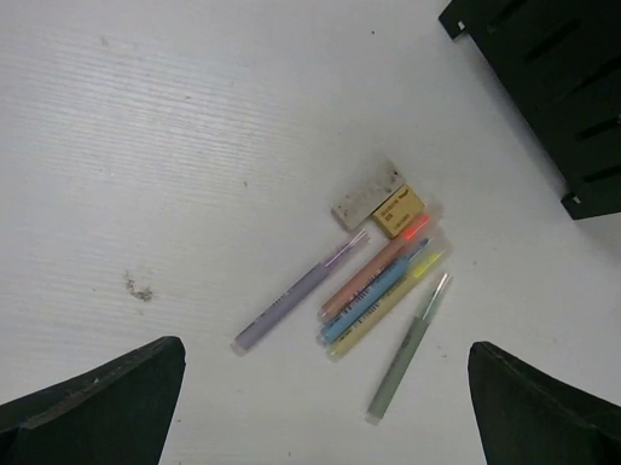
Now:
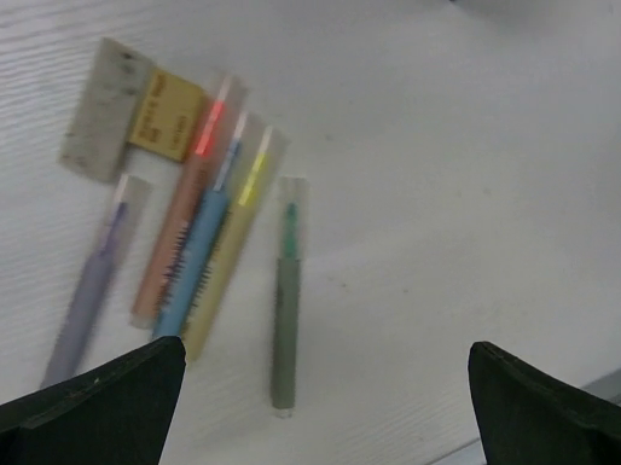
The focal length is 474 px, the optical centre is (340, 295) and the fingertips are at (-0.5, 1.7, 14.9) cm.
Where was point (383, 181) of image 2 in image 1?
[495, 302]
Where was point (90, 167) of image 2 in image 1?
[347, 217]
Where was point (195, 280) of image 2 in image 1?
[367, 306]
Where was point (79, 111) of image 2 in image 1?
[358, 187]
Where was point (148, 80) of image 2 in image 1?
[399, 188]
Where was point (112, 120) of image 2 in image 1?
[371, 200]
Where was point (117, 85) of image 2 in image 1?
[383, 184]
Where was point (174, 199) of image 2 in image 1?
[377, 256]
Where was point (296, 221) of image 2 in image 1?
[435, 299]
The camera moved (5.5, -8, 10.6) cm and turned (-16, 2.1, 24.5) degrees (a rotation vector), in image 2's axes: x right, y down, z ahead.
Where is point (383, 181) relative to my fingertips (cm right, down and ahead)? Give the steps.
In image 1: (495, 302)
Lens distortion: small
Without the rotation = (495, 302) rotated by (16, -2.1, -24.5) degrees = (444, 106)
Shift in y = 106 - 181 = -75 px
Pixels from centre = 106 - 295 = -189 px
Depth = (focal length × move down - pixels from centre × move ahead) / shift = (474 × (-8) - (-189) × 10.6) / (-75) = (-3792 - (-2003.4)) / (-75) = -1788.6 / (-75) = 23.8 cm
Right of the camera = (x - centre x) × depth / focal length = (383 - 340) × 23.8 / 474 = 2.2 cm
Down from the camera = (y - centre y) × depth / focal length = (181 - 295) × 23.8 / 474 = -5.7 cm
Offset = (right, down, depth) - fingertips = (2.2, -5.7, 23.8) - (-0.5, 1.7, 14.9) = (2.7, -7.4, 8.9) cm
Would closing now pinch that exact spot? no
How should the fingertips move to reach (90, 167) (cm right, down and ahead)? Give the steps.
In image 1: (347, 217)
Lens distortion: small
Without the rotation = (347, 217) rotated by (16, -2.1, -24.5) degrees = (264, 83)
Shift in x = 264 - 90 = 174 px
Pixels from centre = 264 - 340 = -76 px
Depth = (focal length × move right - pixels from centre × move ahead) / shift = (474 × 5.5 - (-76) × 10.6) / 174 = (2607 - (-805.6)) / 174 = 3412.6 / 174 = 19.6 cm
Right of the camera = (x - centre x) × depth / focal length = (90 - 340) × 19.6 / 474 = -10.3 cm
Down from the camera = (y - centre y) × depth / focal length = (167 - 295) × 19.6 / 474 = -5.3 cm
Offset = (right, down, depth) - fingertips = (-10.3, -5.3, 19.6) - (-0.5, 1.7, 14.9) = (-9.8, -7.0, 4.7) cm
Would closing now pinch that exact spot? no
